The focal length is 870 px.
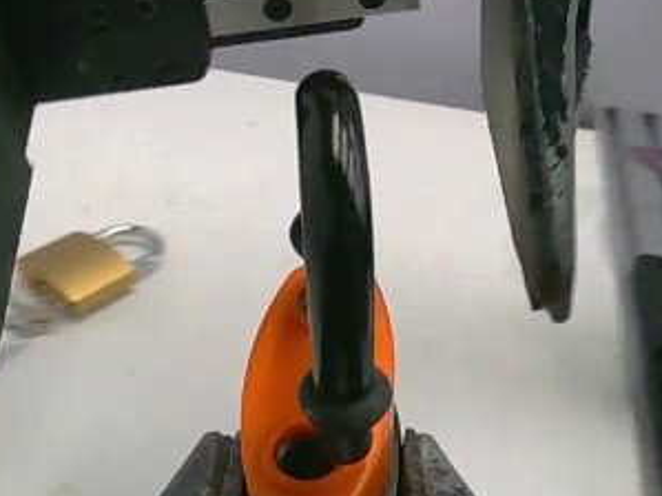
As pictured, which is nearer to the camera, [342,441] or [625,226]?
[342,441]

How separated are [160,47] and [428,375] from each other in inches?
10.33

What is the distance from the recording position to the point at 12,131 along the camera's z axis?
171 millimetres

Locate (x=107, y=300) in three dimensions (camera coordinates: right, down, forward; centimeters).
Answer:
(-11.1, 2.6, 43.0)

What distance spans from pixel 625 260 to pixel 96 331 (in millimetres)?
303

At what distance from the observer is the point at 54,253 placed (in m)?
0.44

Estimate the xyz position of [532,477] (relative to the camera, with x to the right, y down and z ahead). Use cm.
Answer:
(8.7, 9.9, 36.6)

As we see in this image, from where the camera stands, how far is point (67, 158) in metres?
0.54

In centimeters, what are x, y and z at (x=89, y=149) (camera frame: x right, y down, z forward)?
(-15.1, -6.0, 55.3)

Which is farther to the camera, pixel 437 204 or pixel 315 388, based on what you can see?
pixel 437 204

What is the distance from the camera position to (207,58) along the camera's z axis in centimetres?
18.9

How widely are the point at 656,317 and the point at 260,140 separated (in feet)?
0.90

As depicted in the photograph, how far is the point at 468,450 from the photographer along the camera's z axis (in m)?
0.38

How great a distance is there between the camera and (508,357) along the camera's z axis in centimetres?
42.8

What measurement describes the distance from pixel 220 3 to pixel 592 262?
368 mm

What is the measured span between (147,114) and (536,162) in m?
0.50

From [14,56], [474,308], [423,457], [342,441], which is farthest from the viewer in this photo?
[474,308]

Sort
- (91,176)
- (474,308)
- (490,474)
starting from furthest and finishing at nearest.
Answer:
1. (91,176)
2. (474,308)
3. (490,474)

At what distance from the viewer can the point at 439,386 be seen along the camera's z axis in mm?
406

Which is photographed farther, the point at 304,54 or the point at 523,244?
the point at 304,54

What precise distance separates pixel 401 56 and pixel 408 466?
0.59 meters

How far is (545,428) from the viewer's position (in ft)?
1.28

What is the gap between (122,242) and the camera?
1.547ft
